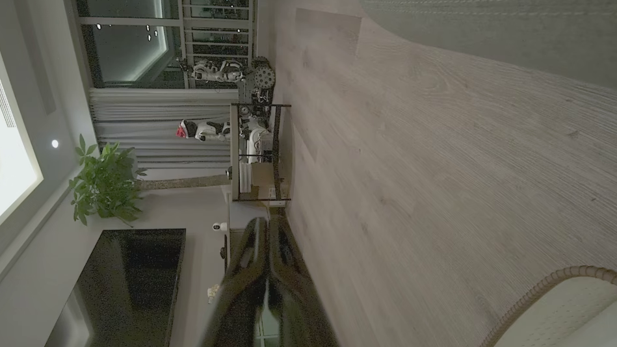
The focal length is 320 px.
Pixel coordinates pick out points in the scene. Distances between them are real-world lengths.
Pixel column 193, row 232 and pixel column 34, row 48 sit about 2.57 m from each other.
As the crow flies, pixel column 486, row 108 to pixel column 28, row 187 is 3.83 m.
The depth of pixel column 193, row 232 is 2.73 m.
Pixel column 47, row 332 lies at roughly 1.93 m from the camera.
